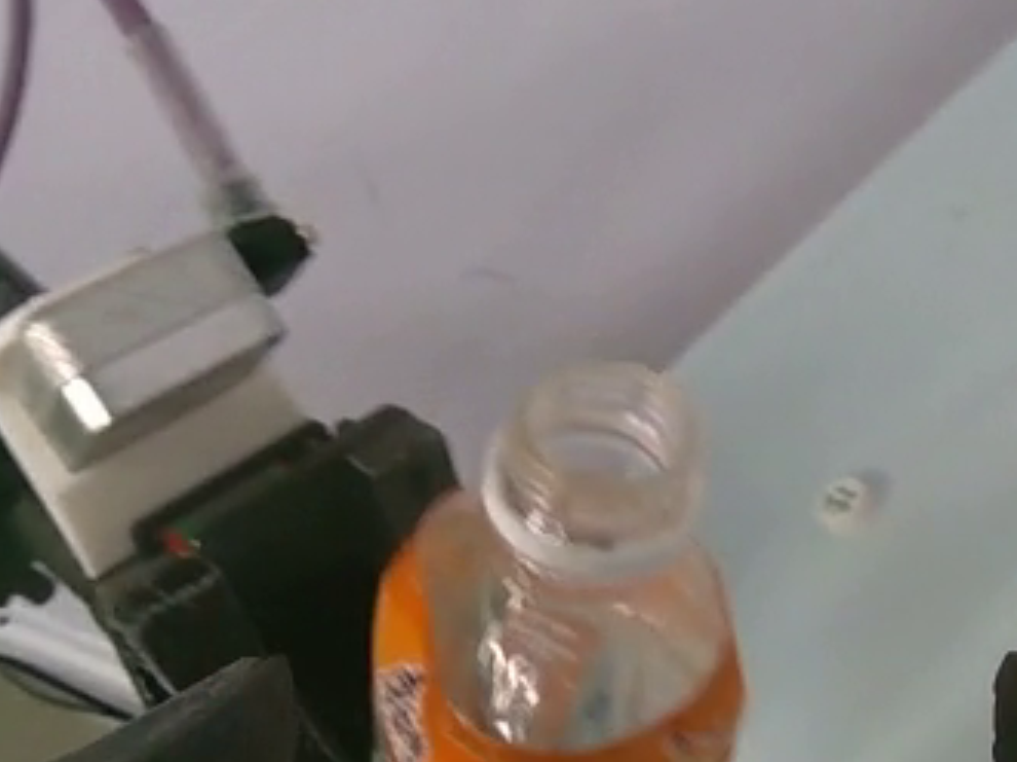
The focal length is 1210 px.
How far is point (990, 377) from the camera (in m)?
0.62
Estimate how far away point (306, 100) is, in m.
0.72
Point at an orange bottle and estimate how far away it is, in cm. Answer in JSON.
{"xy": [559, 689], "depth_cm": 17.8}
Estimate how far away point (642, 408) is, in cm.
16.7
